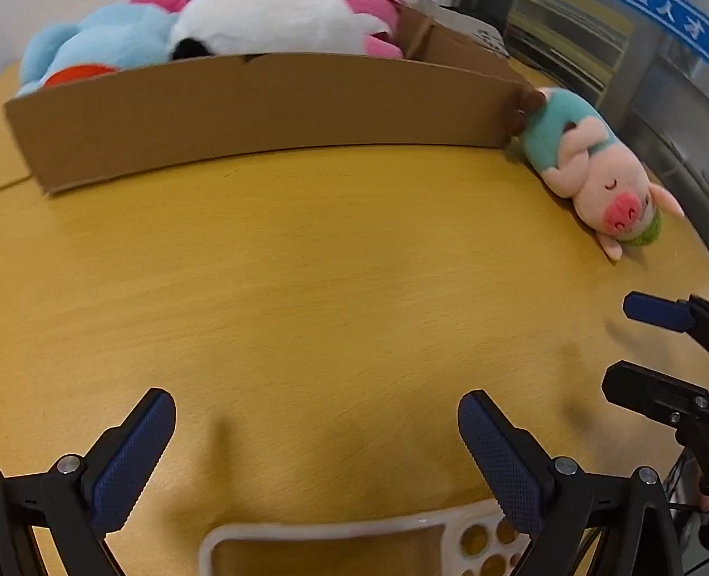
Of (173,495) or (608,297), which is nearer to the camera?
(173,495)

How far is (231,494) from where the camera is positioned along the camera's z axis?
120 millimetres

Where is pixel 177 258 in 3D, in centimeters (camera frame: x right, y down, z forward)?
(-10.1, -1.7, 17.7)

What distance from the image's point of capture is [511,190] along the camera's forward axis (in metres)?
0.282

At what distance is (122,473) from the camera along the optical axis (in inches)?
2.59

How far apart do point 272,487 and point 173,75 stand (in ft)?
0.720

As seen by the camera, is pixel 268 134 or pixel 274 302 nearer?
pixel 274 302

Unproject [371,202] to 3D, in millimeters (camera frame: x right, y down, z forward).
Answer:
(12, -58, 230)

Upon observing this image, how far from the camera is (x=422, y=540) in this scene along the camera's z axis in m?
0.124

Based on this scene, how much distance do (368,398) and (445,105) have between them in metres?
0.236

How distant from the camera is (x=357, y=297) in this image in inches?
7.35

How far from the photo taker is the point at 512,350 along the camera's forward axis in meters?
0.188

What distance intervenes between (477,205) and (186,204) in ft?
0.703

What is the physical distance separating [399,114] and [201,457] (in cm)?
26.4

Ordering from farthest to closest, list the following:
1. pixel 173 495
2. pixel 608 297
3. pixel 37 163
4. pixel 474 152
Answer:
pixel 474 152 → pixel 608 297 → pixel 37 163 → pixel 173 495

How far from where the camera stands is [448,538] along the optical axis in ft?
0.409

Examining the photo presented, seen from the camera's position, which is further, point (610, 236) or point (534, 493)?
point (610, 236)

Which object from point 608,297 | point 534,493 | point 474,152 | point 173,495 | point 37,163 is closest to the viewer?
point 534,493

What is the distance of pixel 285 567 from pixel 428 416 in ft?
0.320

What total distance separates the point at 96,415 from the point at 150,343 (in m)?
0.047

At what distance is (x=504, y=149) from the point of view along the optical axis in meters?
0.327

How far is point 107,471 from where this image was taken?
0.200ft

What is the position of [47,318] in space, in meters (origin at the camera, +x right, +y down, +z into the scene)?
(-0.173, 0.017, 0.137)
